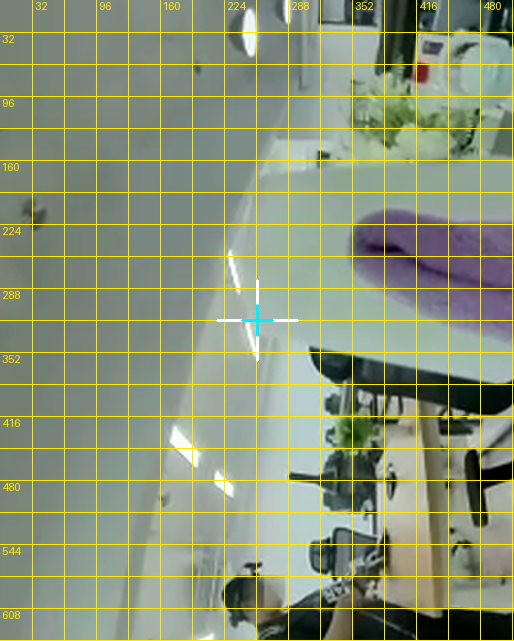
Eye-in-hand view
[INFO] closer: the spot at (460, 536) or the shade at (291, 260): The shade at (291, 260)
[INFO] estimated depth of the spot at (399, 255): 0.09m
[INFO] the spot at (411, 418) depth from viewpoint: 1.30m
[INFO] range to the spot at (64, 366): 2.56m
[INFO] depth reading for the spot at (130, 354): 2.65m
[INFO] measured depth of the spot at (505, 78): 0.28m
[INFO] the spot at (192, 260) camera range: 3.18m
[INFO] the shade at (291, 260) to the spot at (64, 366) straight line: 2.78m
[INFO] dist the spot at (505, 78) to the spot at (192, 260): 3.03m
